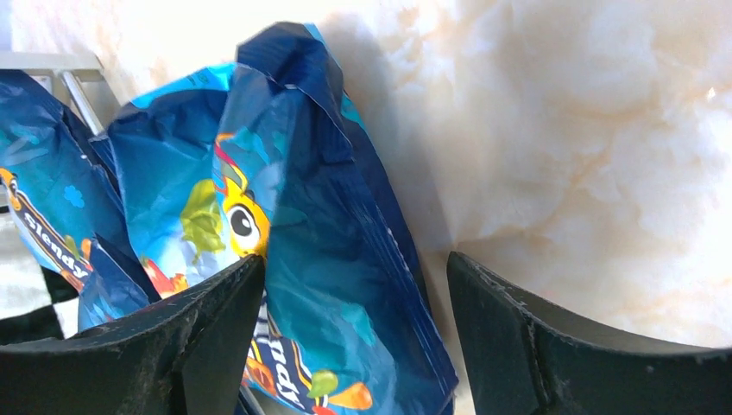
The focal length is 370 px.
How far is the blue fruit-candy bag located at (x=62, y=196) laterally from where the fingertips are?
210 mm left
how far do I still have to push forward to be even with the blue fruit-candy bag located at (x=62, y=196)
95 mm
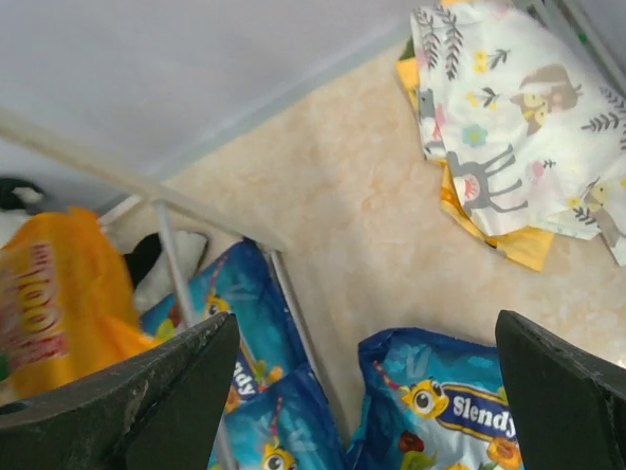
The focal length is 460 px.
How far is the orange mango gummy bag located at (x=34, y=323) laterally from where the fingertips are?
205 mm left
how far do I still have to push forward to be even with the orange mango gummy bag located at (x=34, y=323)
67 mm
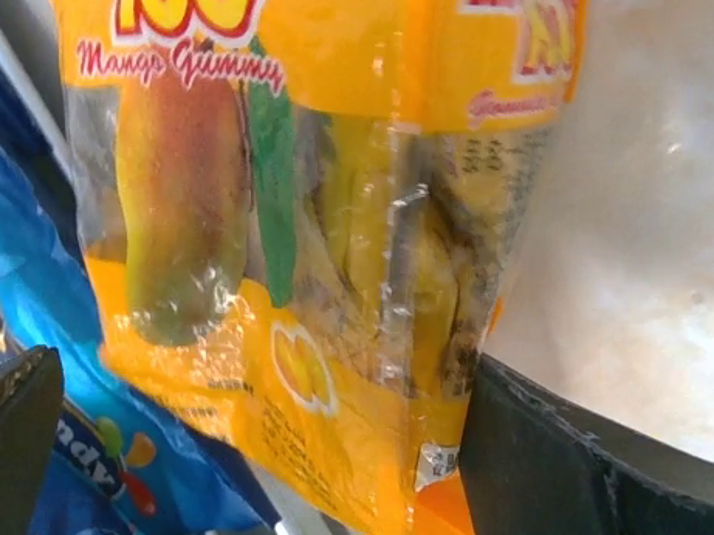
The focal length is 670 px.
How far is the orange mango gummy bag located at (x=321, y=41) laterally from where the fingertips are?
12 mm right
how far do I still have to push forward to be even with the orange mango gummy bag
15 mm
